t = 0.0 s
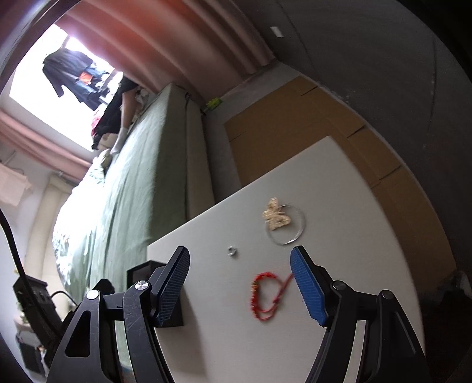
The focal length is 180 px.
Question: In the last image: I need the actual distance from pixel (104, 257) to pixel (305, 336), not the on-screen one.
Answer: About 739 millimeters

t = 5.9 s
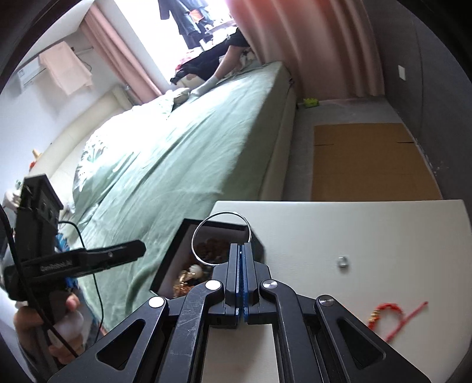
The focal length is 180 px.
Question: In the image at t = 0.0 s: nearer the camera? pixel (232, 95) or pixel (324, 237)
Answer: Pixel (324, 237)

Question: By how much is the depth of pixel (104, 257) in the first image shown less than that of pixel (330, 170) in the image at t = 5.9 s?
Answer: 235 millimeters

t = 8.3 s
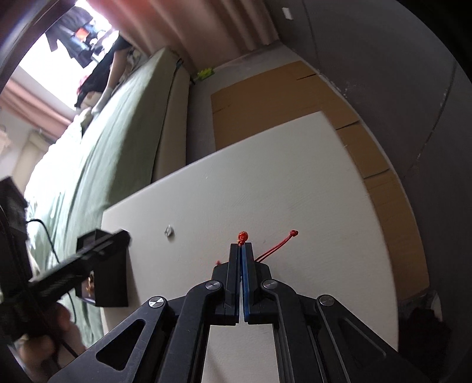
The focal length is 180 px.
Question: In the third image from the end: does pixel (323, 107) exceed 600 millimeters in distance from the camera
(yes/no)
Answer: Yes

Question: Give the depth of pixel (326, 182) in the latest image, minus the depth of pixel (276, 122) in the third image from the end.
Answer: -753 millimeters

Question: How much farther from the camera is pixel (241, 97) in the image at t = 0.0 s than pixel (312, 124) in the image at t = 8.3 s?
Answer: 1046 millimeters

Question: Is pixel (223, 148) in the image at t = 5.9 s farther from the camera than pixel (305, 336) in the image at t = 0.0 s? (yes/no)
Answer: Yes

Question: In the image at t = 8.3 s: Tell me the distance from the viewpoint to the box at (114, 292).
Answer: About 188 millimeters

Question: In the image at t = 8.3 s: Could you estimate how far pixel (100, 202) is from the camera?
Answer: About 338 millimeters

